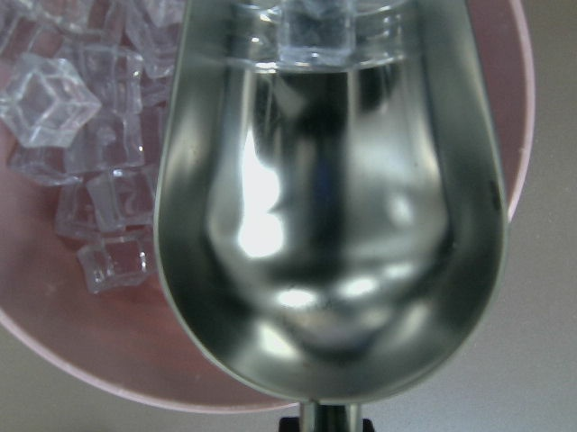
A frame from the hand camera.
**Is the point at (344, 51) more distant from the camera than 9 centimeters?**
yes

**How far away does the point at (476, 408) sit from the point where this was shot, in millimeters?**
277 millimeters

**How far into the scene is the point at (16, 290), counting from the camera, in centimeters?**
14.4 centimeters

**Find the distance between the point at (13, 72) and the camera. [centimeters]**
13.7 centimeters

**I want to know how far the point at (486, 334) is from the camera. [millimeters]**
267 millimeters

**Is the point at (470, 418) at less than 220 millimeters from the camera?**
no

